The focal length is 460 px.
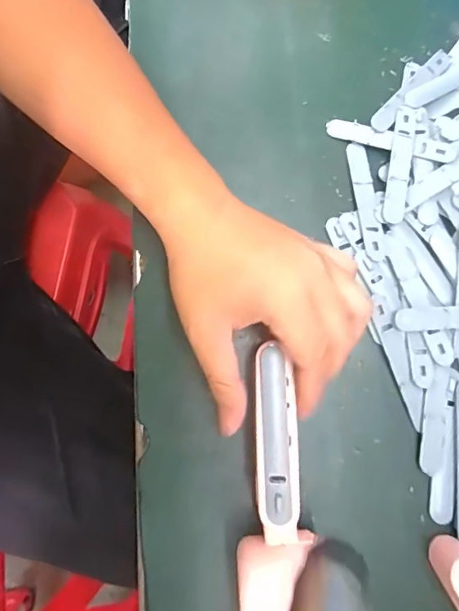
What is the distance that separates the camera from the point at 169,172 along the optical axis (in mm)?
270

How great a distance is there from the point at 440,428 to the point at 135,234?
24.7 cm

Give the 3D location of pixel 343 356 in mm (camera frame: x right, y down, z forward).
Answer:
(70, 28, 296)

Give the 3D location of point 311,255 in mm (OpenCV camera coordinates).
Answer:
(48, -32, 270)

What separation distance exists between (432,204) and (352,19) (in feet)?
0.589

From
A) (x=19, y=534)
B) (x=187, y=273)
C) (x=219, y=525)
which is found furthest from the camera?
(x=19, y=534)

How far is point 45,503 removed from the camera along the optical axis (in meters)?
0.404

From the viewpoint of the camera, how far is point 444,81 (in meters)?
0.347

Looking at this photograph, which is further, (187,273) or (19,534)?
(19,534)

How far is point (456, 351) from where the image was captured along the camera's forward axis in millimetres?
326

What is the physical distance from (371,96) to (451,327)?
7.39 inches

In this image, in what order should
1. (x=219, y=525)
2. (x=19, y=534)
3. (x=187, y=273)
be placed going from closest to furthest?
(x=187, y=273)
(x=219, y=525)
(x=19, y=534)

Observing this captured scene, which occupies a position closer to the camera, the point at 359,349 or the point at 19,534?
the point at 359,349

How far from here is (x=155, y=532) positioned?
12.62 inches

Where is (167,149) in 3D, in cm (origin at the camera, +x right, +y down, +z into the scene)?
(-3.9, -9.9, 27.4)

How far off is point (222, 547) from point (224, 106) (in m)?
0.315

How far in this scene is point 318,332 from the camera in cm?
26.7

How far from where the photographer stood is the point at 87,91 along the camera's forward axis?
26.0 cm

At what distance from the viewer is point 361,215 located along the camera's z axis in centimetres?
33.7

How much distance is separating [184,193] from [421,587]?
288 mm

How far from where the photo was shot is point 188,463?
328 millimetres

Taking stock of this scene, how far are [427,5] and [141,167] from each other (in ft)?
0.989
